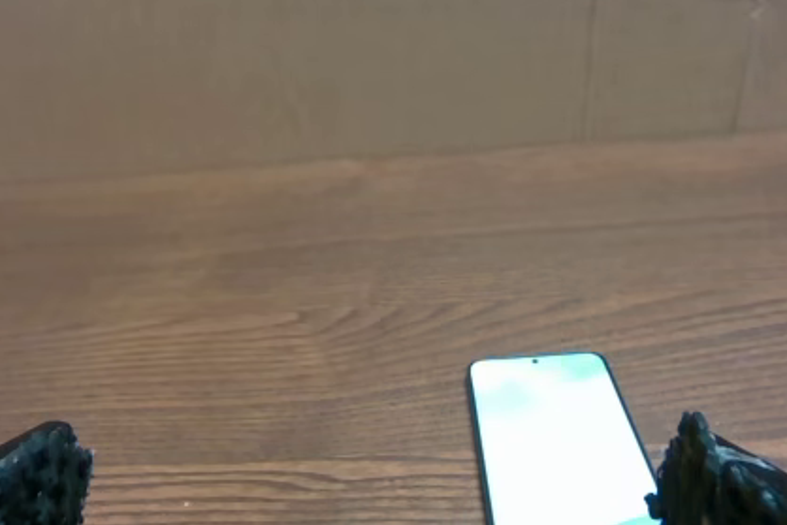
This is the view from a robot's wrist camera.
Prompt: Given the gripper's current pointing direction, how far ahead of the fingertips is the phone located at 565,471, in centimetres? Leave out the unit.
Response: 13.1

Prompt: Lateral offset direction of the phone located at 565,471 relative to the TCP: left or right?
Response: right

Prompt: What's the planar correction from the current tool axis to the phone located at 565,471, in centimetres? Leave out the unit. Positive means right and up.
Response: 8.3, -14.3

